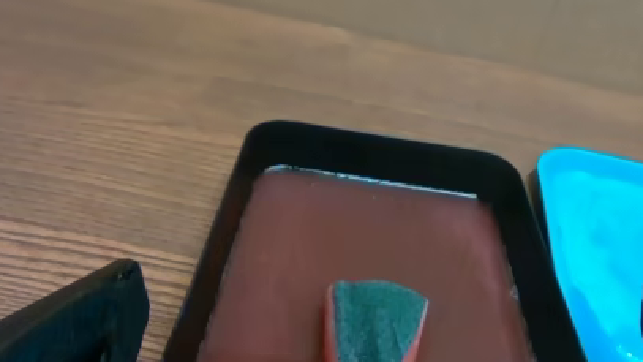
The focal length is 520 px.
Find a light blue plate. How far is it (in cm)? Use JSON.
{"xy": [639, 217], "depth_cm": 41.1}
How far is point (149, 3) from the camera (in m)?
0.559
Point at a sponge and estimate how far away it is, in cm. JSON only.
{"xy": [375, 310], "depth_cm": 25.6}
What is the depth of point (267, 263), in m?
0.294
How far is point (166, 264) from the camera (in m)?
0.283
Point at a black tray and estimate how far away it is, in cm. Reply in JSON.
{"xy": [291, 144], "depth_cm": 35.8}
